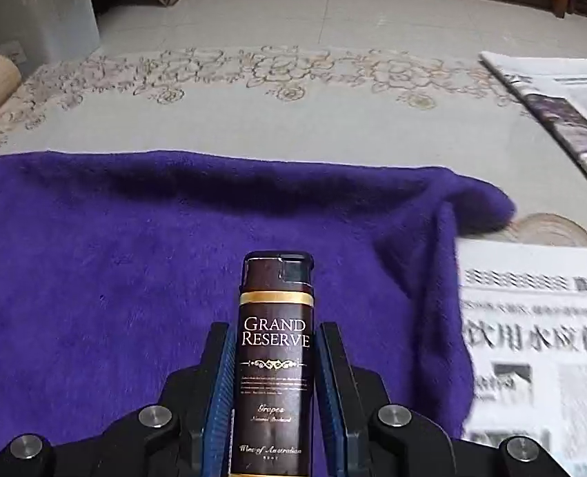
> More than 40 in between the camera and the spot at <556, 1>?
yep
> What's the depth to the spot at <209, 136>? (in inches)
approximately 12.5 in
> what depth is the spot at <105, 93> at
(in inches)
approximately 14.9 in
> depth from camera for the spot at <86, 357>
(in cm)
approximately 19.7 cm
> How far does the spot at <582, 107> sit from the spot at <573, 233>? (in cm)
approximately 17.4 cm
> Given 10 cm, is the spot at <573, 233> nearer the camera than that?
nope
